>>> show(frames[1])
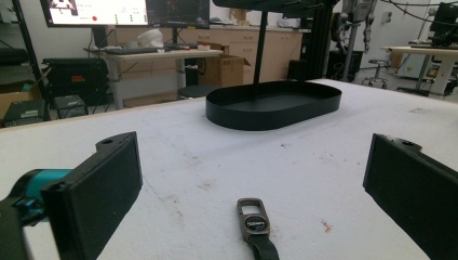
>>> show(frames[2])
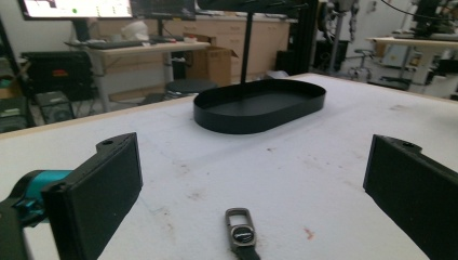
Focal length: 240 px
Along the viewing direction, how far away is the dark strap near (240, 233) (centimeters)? 18.1
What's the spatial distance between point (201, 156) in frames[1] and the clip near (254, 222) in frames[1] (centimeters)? 12.0
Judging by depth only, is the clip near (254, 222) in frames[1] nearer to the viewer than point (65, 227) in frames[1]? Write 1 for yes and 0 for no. 0
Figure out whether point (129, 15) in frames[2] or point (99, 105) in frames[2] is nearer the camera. point (129, 15) in frames[2]
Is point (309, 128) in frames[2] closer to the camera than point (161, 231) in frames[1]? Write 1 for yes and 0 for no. 0
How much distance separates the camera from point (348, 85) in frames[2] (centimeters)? 65.6
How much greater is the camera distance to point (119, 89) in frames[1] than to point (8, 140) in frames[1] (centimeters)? 139.6
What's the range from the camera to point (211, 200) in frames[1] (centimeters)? 20.0
